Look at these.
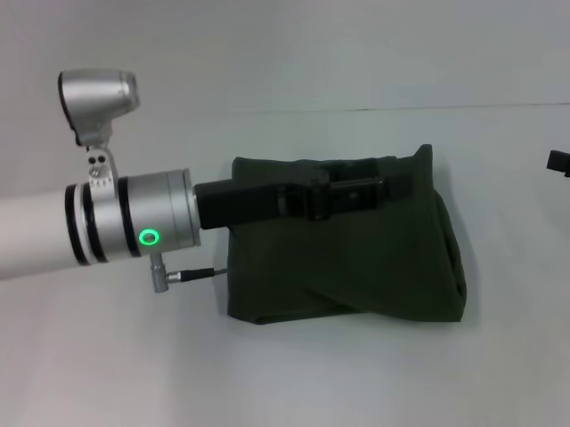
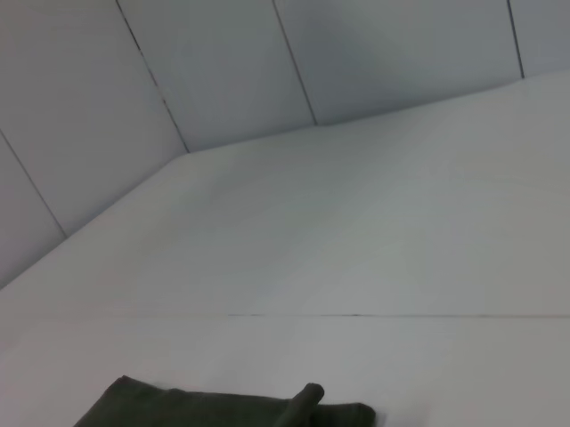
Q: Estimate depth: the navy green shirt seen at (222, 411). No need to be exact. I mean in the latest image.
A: about 434 mm
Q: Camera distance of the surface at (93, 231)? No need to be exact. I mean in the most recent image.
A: about 1024 mm
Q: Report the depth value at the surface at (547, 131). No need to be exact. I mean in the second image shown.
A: about 679 mm
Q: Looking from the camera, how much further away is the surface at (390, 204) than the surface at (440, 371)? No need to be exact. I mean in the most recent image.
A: about 267 mm
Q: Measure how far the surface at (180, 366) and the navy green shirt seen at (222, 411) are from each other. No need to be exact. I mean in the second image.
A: about 100 mm
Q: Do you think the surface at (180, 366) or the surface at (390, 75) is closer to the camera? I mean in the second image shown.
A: the surface at (180, 366)
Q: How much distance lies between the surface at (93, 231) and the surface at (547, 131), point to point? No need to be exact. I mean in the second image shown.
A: about 784 mm
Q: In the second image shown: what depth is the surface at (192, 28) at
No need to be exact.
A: about 1104 mm
